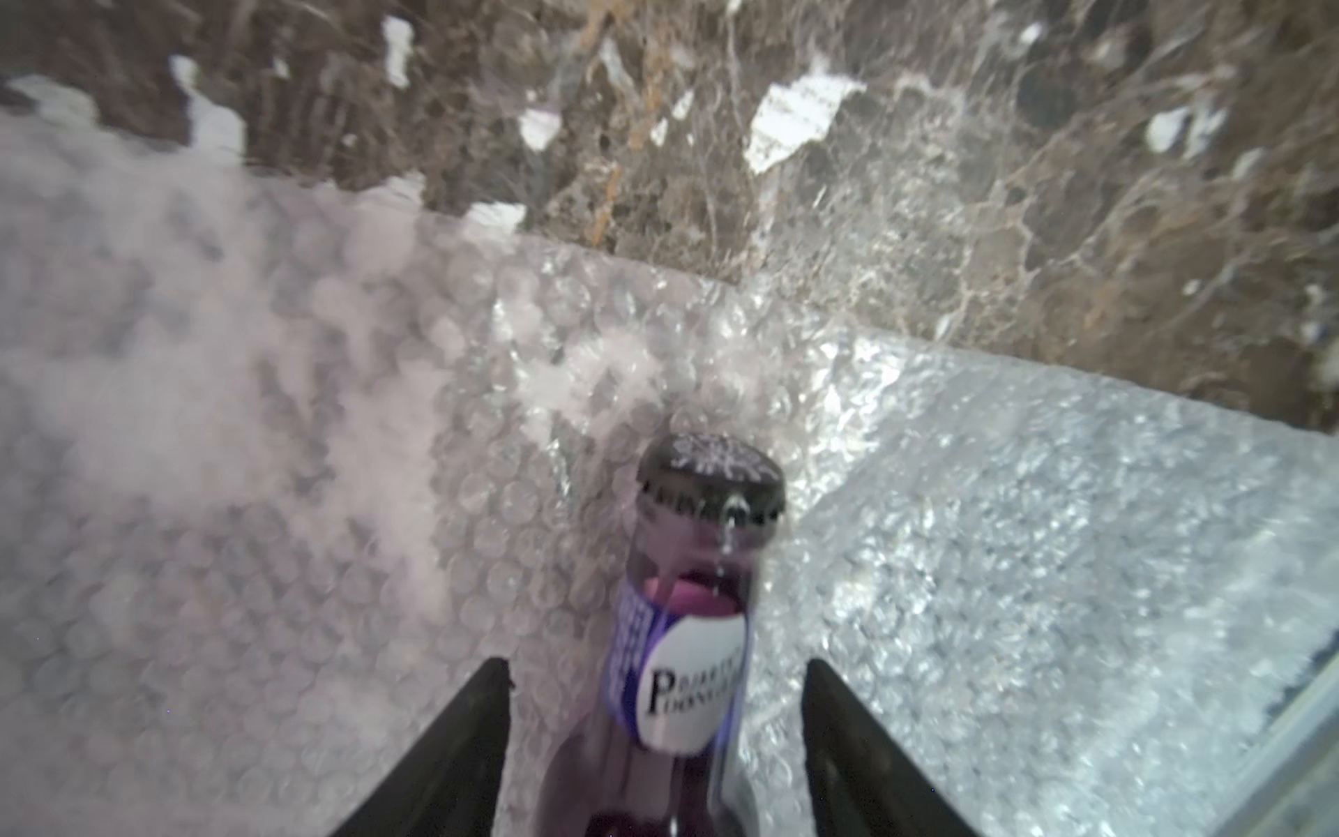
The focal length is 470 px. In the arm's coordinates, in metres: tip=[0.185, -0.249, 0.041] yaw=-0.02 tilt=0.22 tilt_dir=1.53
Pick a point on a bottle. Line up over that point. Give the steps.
Bottle: at (644, 771)
Spot straight below the gripper: (654, 682)
Offset right in the image ≈ -0.002 m
Offset up in the image ≈ -0.009 m
Image right, in the arm's axes = (cos(yaw), sin(yaw)) = (cos(-0.02), sin(-0.02)) = (1.000, -0.020)
Image up, in the arm's axes = (-sin(yaw), cos(yaw)) = (0.020, 1.000)
Move = offset right · image right + offset up · image up = -0.002 · (1.000, -0.020) + (-0.009) · (0.020, 1.000) = (-0.002, -0.009) m
Target = tip + move = (0.185, -0.249) + (-0.002, -0.009) = (0.183, -0.258) m
Length of the move = √((-0.002)² + (-0.009)²) = 0.009 m
Lined up before moving (within 0.02 m)? 0.009 < 0.02, so yes
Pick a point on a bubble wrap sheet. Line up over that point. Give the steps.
Bubble wrap sheet: at (337, 402)
Spot straight below the gripper: (654, 682)
Offset right in the image ≈ -0.075 m
Offset up in the image ≈ 0.049 m
Image right, in the arm's axes = (cos(yaw), sin(yaw)) = (cos(-0.02), sin(-0.02)) = (1.000, -0.020)
Image up, in the arm's axes = (-sin(yaw), cos(yaw)) = (0.020, 1.000)
Move = offset right · image right + offset up · image up = -0.075 · (1.000, -0.020) + 0.049 · (0.020, 1.000) = (-0.074, 0.051) m
Target = tip + move = (0.185, -0.249) + (-0.074, 0.051) = (0.111, -0.198) m
Length of the move = √((-0.074)² + 0.051²) = 0.090 m
Lined up before moving (within 0.02 m)? 0.090 ≥ 0.02, so no
